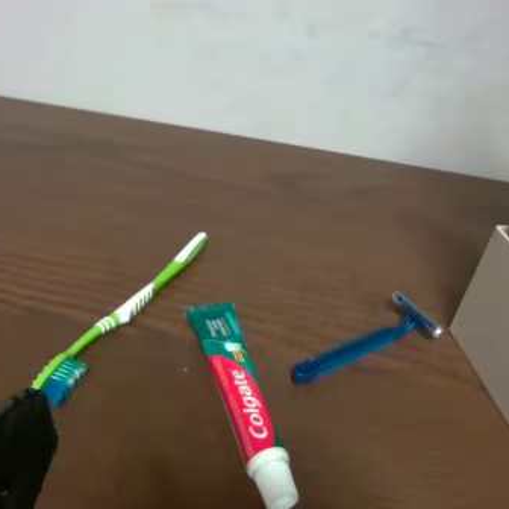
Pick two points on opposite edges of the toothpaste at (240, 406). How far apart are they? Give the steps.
Actual size ≈ 1.9 cm
Endpoints: (228, 411), (262, 399)
Size in the image = sqrt((262 - 228)^2 + (411 - 399)^2) = 36 px
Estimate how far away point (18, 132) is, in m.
0.539
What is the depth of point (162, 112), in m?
0.605
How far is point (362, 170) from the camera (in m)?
0.579
